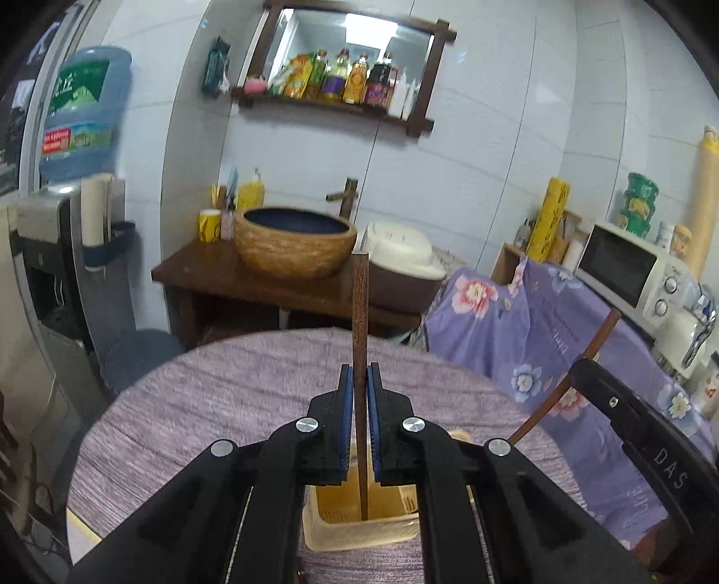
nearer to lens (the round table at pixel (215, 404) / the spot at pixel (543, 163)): The round table at pixel (215, 404).
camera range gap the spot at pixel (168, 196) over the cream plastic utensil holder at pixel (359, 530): 48.3 centimetres.
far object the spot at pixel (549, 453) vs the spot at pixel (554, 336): The spot at pixel (554, 336).
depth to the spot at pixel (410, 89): 78.9 centimetres.
